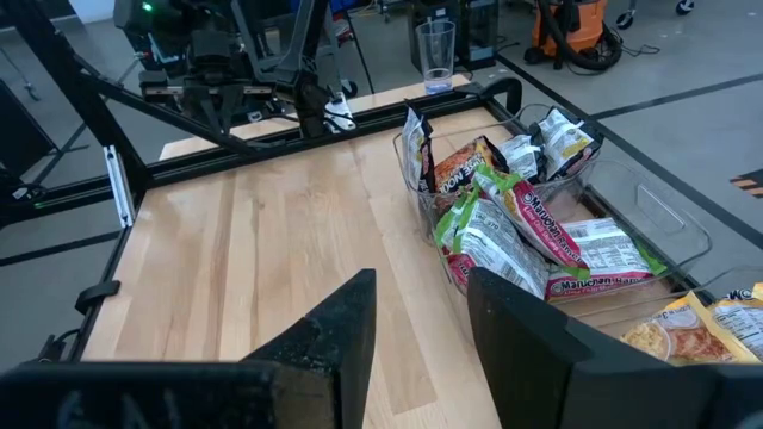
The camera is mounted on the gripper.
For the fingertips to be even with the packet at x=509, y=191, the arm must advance 28 cm.
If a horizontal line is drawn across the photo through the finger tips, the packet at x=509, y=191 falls above it.
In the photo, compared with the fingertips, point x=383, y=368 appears lower.
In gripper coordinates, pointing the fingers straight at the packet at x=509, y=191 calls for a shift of 12 cm to the right and 6 cm down.
